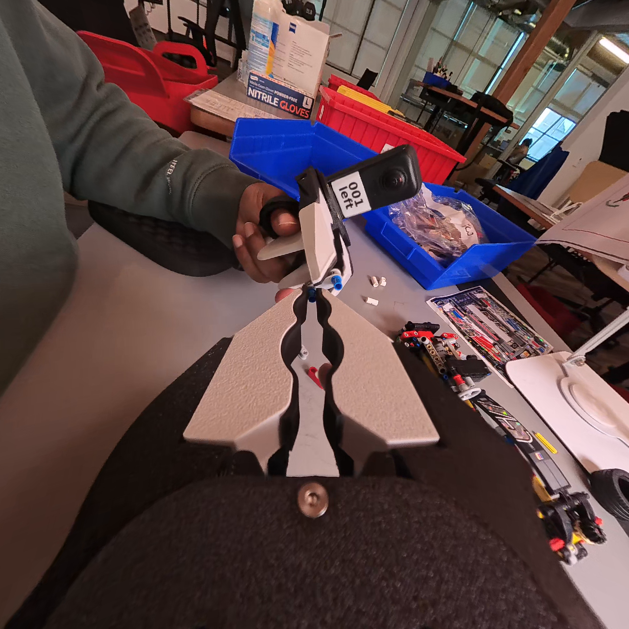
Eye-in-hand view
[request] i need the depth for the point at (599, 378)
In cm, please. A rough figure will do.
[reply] 43
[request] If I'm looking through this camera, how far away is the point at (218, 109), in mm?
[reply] 614
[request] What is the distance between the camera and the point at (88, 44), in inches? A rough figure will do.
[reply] 22
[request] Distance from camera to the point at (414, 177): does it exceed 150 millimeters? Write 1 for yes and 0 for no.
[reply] 1
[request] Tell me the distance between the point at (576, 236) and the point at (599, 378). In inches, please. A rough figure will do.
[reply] 9
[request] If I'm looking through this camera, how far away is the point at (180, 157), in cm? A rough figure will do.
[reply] 29
